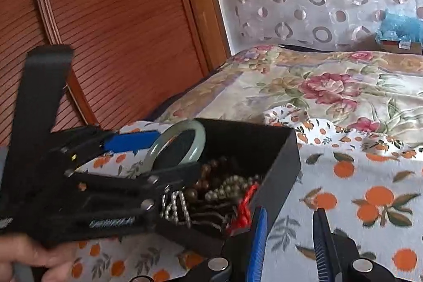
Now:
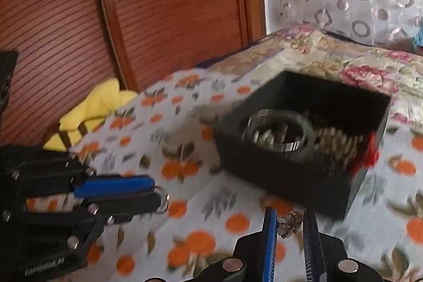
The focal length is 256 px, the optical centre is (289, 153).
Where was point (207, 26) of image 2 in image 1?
[164, 64]
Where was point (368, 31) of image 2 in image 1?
[329, 35]
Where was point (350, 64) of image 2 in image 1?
[310, 75]
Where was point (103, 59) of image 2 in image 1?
[69, 116]
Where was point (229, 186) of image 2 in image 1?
[155, 245]
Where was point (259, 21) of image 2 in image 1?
[221, 45]
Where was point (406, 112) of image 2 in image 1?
[370, 115]
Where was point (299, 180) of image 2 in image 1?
[193, 240]
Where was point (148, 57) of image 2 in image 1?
[111, 106]
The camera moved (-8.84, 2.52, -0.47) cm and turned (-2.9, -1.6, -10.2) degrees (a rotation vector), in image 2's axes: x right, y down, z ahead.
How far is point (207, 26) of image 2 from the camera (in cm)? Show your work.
Match in image 1: (164, 64)
Lens distortion: too large to triangulate
Estimated depth ≈ 103.5 cm
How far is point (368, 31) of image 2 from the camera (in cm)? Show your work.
Match in image 1: (329, 35)
Lens distortion: too large to triangulate
Estimated depth ≈ 182.1 cm
